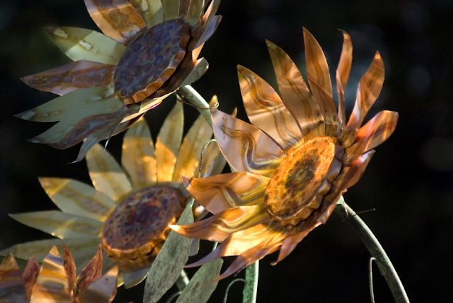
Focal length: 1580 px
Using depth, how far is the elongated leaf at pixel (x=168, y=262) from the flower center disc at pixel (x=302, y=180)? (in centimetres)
about 16.5 centimetres
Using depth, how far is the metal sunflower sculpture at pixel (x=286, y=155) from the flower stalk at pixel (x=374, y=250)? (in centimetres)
about 14.8 centimetres
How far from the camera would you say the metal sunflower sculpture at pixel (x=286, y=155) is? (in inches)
about 65.3 inches
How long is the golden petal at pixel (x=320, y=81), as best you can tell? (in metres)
about 0.110 metres
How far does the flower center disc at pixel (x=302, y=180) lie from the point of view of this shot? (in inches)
about 62.5 inches
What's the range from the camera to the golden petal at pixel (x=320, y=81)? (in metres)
about 1.592 metres
